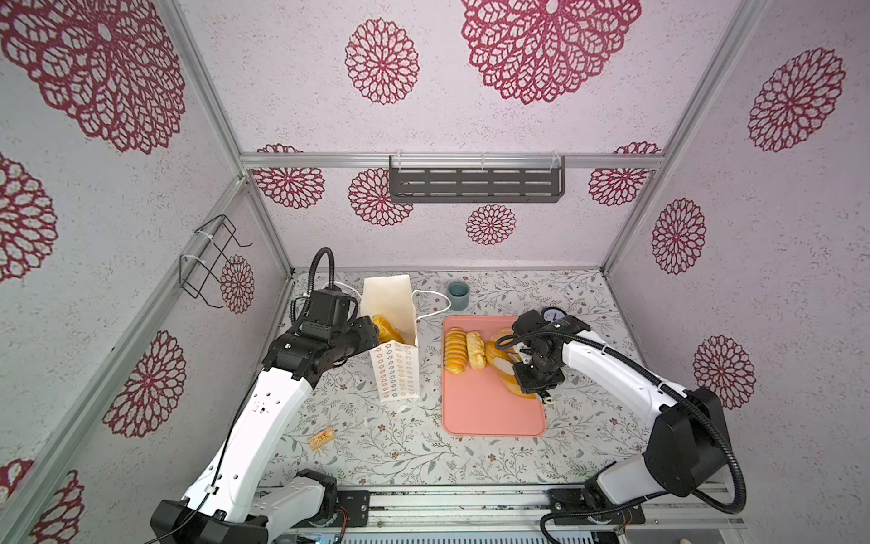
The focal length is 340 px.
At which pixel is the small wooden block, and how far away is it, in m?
(327, 435), 0.846 m
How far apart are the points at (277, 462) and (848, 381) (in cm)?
112.5
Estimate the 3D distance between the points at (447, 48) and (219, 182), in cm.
66.1
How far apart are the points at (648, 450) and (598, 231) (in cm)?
87.4
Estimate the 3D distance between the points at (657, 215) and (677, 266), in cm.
17.8
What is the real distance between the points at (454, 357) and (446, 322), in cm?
15.2
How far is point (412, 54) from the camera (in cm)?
77.2
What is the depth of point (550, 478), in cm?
80.1
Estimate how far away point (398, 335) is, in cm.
98.4
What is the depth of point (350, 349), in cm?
63.2
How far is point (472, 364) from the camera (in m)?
0.946
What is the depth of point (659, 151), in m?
0.948
